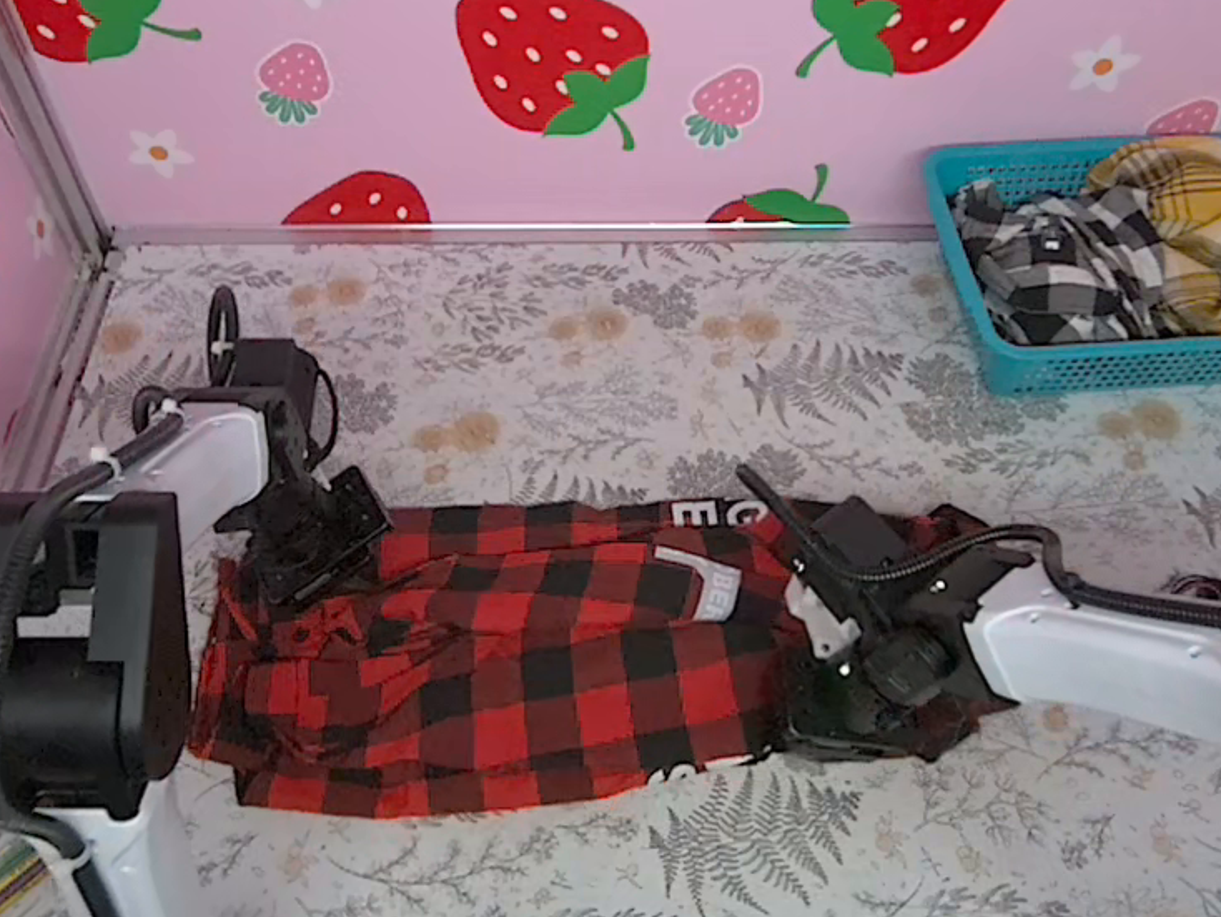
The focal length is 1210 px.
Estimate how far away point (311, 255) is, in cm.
122.2
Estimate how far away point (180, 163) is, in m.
1.20
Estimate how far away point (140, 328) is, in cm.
115.9
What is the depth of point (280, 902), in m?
0.83
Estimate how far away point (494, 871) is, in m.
0.85
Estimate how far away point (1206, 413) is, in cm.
110.2
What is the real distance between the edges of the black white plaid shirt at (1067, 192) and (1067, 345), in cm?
17.6
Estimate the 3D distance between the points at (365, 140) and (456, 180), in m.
0.10
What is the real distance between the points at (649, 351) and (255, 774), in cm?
50.0
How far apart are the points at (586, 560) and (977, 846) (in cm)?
34.7
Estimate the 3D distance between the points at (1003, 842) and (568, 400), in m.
0.50
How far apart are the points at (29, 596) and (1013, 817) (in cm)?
67.4
